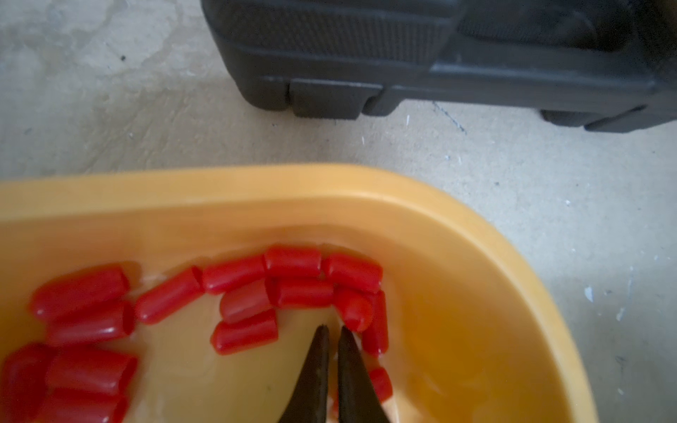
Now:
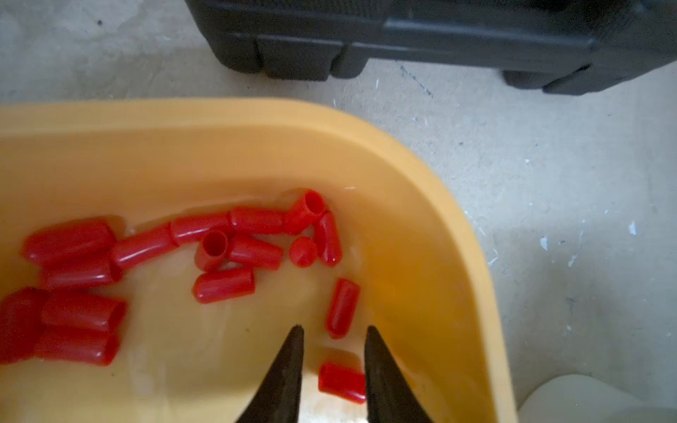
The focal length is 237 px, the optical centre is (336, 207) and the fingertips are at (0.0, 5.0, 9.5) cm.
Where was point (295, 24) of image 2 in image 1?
[334, 69]
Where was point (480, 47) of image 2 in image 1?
[529, 90]
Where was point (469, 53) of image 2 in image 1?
[516, 94]
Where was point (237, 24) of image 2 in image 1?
[271, 69]
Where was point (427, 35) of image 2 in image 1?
[474, 79]
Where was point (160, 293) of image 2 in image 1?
[176, 343]
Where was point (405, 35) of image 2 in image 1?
[451, 79]
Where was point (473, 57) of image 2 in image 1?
[519, 99]
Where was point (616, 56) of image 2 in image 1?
[674, 98]
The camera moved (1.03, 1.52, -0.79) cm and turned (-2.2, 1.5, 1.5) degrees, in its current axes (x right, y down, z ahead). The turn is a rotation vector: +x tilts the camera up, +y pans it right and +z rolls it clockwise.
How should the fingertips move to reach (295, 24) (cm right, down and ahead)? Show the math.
Same point in image 1: (334, 69)
Lens distortion: small, but non-square pixels can throw off triangulation
Depth by eye ~ 8.2 cm
Right of the camera ~ -1.4 cm
Down from the camera ~ -6.0 cm
From the fingertips = (right, down, depth) - fingertips = (-1.4, -6.0, 8.2) - (0.0, 5.0, 9.5) = (-1.4, -11.0, -1.3) cm
Between the fingers? no
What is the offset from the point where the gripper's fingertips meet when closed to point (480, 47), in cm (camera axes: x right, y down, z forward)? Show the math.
Same point in image 1: (529, 90)
Lens distortion: small
Without the rotation = (529, 90) rotated by (2.2, -1.5, -1.5) degrees = (519, 76)
Parallax in x = 519 - 480 = 39 px
Pixels from centre = 519 - 336 = 183 px
Depth = (focal length * move right - pixels from centre * move ahead) / parallax = (237 * 1.03 - 183 * (-0.79)) / 39 = (244.11 - (-144.57)) / 39 = 388.68 / 39 = 10.0 cm
Right of the camera ~ 6.1 cm
Down from the camera ~ -6.3 cm
From the fingertips = (right, down, depth) - fingertips = (6.1, -6.3, 10.0) - (0.0, 5.0, 9.5) = (6.1, -11.3, 0.5) cm
Between the fingers? no
